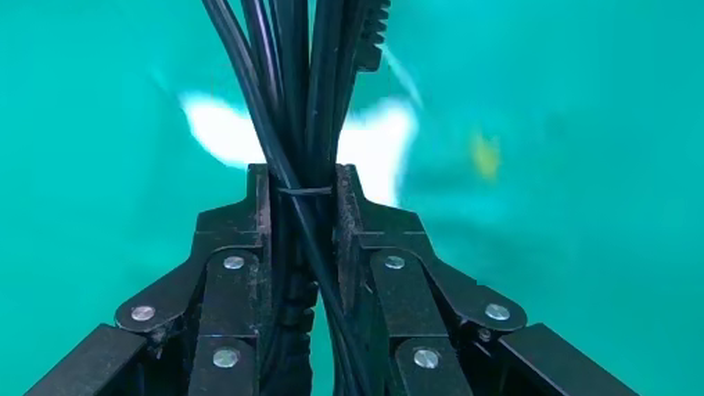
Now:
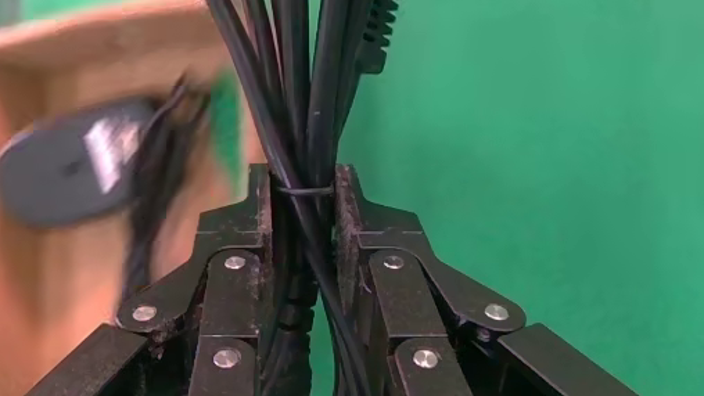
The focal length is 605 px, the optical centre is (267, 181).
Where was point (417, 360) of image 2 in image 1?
on the gripper
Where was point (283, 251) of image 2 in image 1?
moved
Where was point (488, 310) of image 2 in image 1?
on the gripper
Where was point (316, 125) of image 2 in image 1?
moved
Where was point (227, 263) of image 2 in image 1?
on the gripper
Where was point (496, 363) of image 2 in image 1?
on the gripper
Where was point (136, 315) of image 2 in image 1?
on the gripper
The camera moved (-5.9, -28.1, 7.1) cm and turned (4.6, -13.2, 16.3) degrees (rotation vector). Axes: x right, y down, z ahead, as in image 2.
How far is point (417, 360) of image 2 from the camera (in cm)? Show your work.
In image 1: it moves with the camera, so can't triangulate
Depth ≈ 9.3 cm
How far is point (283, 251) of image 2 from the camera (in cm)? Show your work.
In image 1: it moved, so can't triangulate
Depth ≈ 15.4 cm
